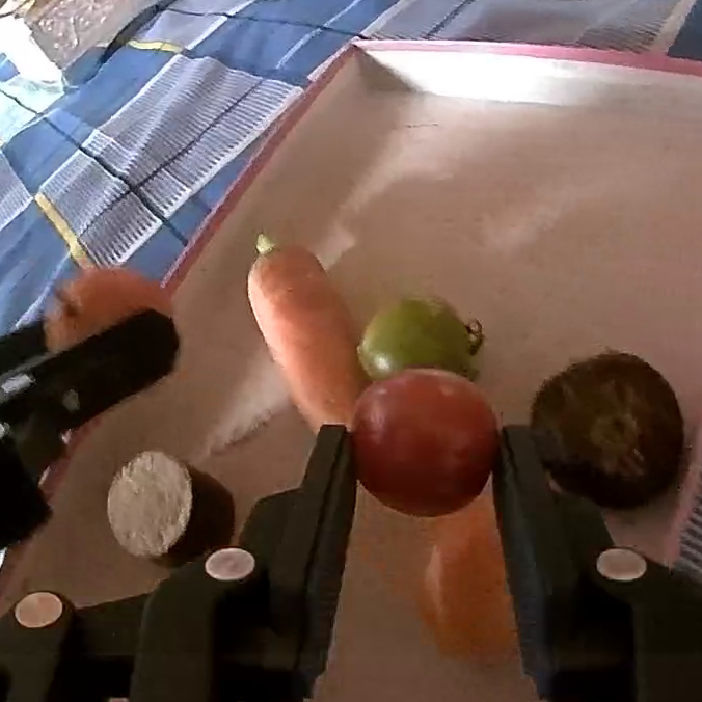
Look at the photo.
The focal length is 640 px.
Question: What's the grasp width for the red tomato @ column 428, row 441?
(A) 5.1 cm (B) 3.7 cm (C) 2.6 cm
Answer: C

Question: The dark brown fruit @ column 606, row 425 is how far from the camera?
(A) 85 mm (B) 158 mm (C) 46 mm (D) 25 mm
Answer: B

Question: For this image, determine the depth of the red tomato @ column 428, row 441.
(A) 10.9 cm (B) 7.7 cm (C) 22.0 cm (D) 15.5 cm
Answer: A

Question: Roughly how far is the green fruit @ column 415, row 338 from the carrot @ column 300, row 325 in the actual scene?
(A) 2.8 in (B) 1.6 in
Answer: B

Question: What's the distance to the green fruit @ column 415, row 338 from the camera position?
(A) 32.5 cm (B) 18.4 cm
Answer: B

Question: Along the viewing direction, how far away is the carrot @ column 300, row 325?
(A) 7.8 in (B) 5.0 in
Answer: A

